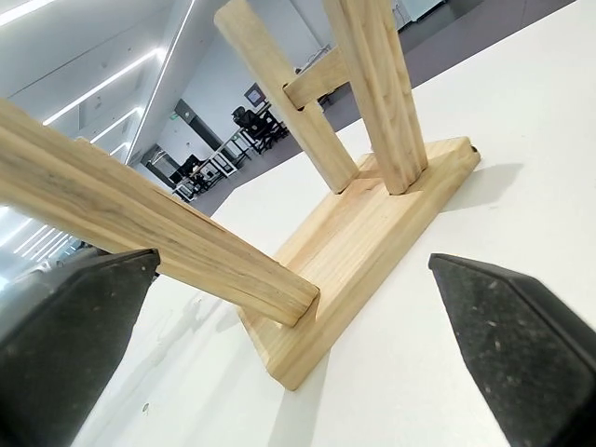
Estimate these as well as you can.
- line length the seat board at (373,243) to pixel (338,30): 14.6 centimetres
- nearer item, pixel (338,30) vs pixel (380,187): Pixel (338,30)
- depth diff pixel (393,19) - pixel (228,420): -3.3 centimetres
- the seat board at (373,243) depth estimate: 21.8 centimetres
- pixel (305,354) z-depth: 20.0 centimetres
